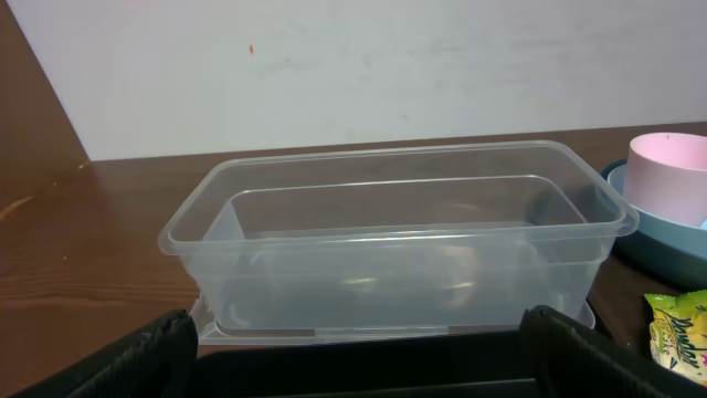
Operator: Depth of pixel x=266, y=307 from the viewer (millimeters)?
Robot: approximately 277 millimeters
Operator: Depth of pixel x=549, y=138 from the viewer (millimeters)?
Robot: approximately 562 millimeters
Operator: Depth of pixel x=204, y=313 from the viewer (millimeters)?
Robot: approximately 313 millimeters
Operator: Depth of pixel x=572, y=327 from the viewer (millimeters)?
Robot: approximately 77 millimeters
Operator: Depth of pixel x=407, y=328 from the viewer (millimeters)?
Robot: approximately 278 millimeters
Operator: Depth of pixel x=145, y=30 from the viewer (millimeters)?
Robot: approximately 529 millimeters
